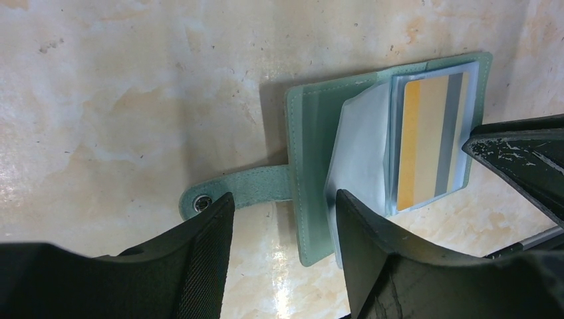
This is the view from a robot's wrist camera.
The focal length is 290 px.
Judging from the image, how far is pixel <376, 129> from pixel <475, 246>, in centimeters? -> 19.8
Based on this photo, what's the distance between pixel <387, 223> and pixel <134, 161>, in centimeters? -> 11.0
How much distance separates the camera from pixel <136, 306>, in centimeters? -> 5.5
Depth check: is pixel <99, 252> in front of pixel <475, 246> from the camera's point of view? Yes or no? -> yes
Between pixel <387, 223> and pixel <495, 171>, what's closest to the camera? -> pixel <387, 223>
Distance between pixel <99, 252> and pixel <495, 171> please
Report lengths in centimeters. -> 23.6
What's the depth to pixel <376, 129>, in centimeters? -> 16.8
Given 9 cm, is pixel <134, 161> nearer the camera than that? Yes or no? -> no
